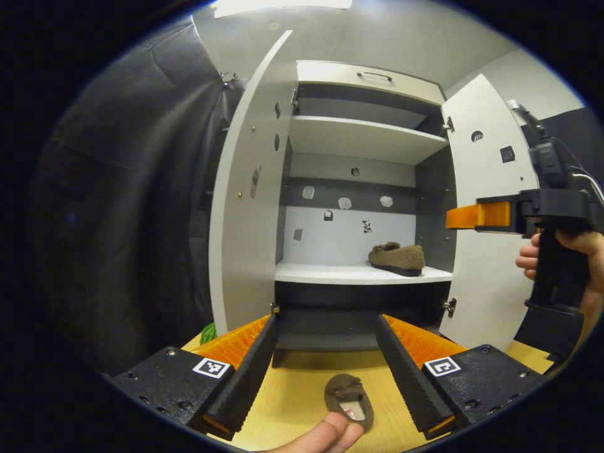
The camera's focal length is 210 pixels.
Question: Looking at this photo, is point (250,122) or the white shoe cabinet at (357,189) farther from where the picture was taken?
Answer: white shoe cabinet at (357,189)

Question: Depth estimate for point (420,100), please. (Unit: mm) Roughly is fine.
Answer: 430

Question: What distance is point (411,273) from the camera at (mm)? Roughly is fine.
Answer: 418

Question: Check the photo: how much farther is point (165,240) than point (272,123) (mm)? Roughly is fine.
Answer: 271

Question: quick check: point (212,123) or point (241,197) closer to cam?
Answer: point (241,197)

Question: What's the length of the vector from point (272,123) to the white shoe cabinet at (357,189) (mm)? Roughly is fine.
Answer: 455

